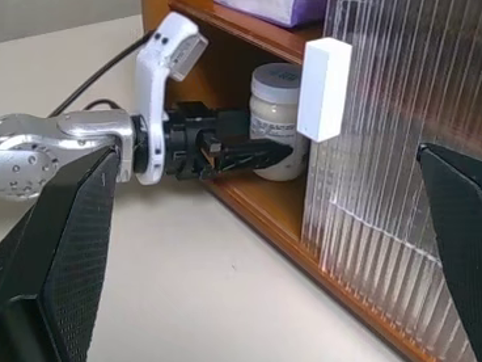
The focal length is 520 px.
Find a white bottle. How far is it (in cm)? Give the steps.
Location: (277, 81)
Opposite edges: (271, 65), (284, 179)
Span in pixels = sqrt((284 - 271)^2 + (179 - 65)^2) = 115 px
Actual span: about 8.8 cm
Distance = focal length * actual span / span in pixels = 520 * 8.8 / 115 = 39.8 cm
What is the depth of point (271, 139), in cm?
37.9
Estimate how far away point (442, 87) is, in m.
0.23
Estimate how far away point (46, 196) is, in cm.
8.4
